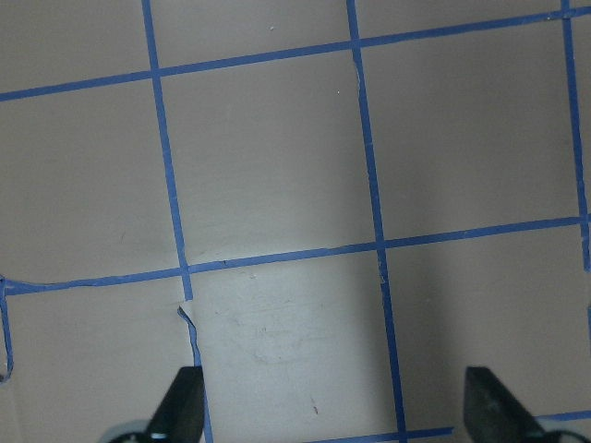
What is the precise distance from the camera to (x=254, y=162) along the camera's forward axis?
1.691 feet

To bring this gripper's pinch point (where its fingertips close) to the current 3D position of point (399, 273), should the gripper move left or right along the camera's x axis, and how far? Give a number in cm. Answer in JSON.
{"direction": "right", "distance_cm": 10.9}

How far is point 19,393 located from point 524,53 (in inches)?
29.55

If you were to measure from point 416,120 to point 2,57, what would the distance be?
50.7 cm

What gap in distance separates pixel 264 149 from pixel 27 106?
11.69 inches

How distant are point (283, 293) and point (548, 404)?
0.353 m

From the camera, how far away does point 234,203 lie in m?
0.520

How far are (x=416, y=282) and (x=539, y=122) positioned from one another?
0.778 feet

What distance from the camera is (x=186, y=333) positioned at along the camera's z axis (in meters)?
0.534

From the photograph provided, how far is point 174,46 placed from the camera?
510 mm

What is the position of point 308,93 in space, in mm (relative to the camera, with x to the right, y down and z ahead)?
(11, -151, 507)

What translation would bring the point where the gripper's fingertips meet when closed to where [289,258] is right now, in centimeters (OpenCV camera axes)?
(-2.4, -1.2, 36.1)

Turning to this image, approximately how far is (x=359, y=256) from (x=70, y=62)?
422 millimetres

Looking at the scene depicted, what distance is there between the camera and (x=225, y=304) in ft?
1.736

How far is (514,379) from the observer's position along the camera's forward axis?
0.522 metres

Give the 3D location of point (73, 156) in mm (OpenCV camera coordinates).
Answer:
(-277, -79, 523)

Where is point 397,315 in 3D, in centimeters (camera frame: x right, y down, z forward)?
(12.0, 11.5, 52.2)

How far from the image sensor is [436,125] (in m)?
0.504

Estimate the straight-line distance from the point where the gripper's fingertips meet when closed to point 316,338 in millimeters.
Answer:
377

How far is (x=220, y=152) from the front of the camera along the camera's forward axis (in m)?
0.516

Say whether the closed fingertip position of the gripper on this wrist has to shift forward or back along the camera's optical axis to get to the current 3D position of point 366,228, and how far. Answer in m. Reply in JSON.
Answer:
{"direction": "forward", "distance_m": 0.356}

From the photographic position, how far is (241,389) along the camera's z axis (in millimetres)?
536
